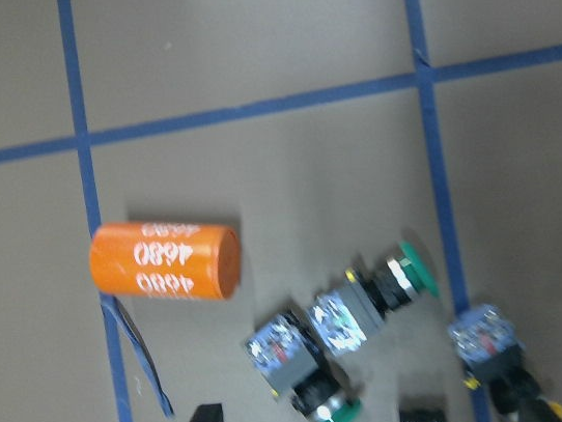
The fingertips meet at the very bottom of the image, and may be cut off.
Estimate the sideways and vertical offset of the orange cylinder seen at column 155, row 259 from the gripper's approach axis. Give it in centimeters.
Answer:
Go 11.7 centimeters left and 3.1 centimeters up.
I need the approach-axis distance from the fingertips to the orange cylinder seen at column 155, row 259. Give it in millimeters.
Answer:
130 millimeters more.
